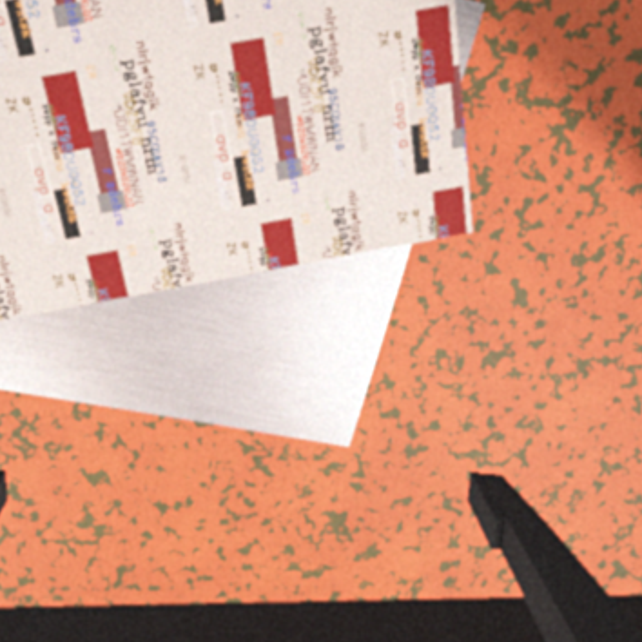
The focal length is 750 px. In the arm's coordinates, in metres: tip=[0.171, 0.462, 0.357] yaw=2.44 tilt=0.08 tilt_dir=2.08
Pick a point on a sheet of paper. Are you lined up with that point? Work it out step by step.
Sheet of paper: at (189, 82)
Where the gripper would land: (203, 183)
Offset right in the image ≈ -0.007 m
Offset up in the image ≈ 0.057 m
Image right, in the arm's axes = (cos(yaw), sin(yaw)) = (cos(2.44), sin(2.44)) = (-0.764, 0.645)
Image up, in the arm's axes = (-sin(yaw), cos(yaw)) = (-0.645, -0.764)
Move = offset right × image right + offset up × image up = -0.007 × (-0.764, 0.645) + 0.057 × (-0.645, -0.764) = (-0.031, -0.048) m
New position = tip + move = (0.171, 0.462) + (-0.031, -0.048) = (0.140, 0.414) m
Length of the move = √((-0.031)² + (-0.048)²) = 0.057 m
Lined up (within 0.02 m)? 0.057 ≥ 0.02, so no
